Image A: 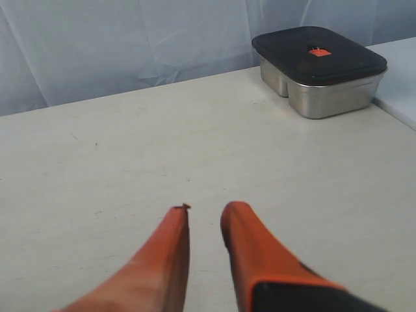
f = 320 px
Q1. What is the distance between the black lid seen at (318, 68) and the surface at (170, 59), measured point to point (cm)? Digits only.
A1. 33

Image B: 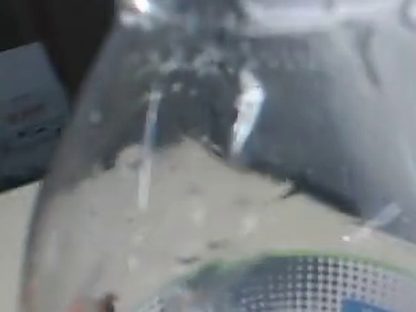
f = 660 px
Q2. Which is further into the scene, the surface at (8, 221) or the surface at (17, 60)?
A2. surface at (17, 60)

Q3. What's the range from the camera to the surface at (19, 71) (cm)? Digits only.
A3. 185

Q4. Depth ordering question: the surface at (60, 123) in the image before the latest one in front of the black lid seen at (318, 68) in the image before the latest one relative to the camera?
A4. no

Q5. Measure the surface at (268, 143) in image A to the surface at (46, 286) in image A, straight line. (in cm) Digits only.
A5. 33

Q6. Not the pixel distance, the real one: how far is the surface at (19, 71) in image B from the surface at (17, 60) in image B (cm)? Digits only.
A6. 3

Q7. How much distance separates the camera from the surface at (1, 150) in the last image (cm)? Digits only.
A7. 185

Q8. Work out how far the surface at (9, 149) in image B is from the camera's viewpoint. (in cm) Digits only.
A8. 187

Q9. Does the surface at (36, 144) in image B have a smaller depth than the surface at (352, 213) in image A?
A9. no

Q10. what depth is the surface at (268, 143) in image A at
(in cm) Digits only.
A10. 48

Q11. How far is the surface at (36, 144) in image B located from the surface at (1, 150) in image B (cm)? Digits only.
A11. 10

